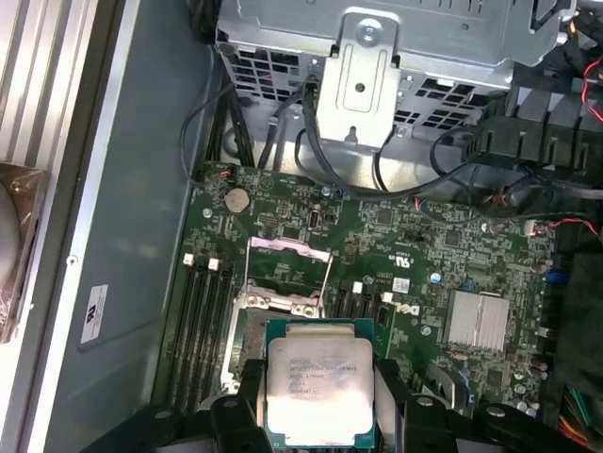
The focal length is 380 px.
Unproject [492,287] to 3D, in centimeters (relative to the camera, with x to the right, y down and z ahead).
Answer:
(15.8, 4.6, 30.5)

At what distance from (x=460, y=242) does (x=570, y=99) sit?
4.90 inches

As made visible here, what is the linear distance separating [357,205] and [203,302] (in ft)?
0.494

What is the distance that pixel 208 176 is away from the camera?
31.4 cm

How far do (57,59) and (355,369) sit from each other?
379 millimetres

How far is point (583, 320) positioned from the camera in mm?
257

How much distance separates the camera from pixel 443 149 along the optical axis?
12.88 inches

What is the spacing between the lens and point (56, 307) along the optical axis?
16.1 centimetres

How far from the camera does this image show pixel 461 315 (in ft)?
0.963

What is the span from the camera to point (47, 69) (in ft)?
1.126

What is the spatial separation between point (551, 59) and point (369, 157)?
142mm

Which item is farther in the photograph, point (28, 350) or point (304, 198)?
point (304, 198)

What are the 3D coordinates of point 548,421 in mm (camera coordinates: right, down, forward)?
(193, 147, 286)

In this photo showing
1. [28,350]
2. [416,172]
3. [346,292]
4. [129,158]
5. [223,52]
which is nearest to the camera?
[28,350]

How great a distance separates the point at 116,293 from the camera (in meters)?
0.221

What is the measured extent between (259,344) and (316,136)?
169 mm

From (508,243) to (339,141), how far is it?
0.178m

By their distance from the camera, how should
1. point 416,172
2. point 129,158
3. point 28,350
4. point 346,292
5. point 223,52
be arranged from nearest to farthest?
point 28,350 → point 129,158 → point 223,52 → point 346,292 → point 416,172

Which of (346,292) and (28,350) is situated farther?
(346,292)

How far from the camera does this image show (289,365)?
0.152 metres

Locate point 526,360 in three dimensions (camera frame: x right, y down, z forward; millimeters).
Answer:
(184, 106, 300)

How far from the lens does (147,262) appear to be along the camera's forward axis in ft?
0.846

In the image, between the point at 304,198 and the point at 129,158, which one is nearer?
the point at 129,158
